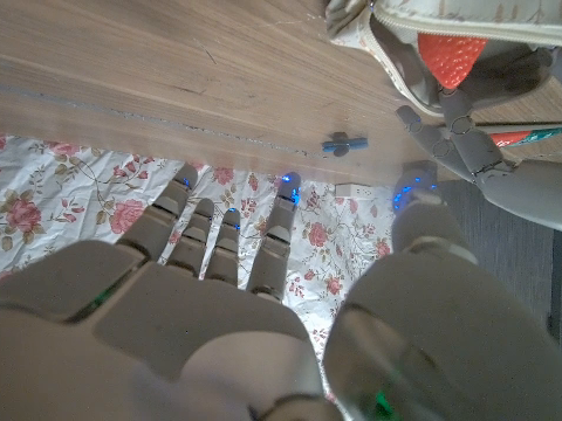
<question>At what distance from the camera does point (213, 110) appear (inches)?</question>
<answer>13.7 inches</answer>
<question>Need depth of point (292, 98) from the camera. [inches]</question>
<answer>12.5 inches</answer>
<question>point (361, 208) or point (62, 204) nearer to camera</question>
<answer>point (62, 204)</answer>
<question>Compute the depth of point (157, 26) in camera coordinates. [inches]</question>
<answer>7.6 inches</answer>
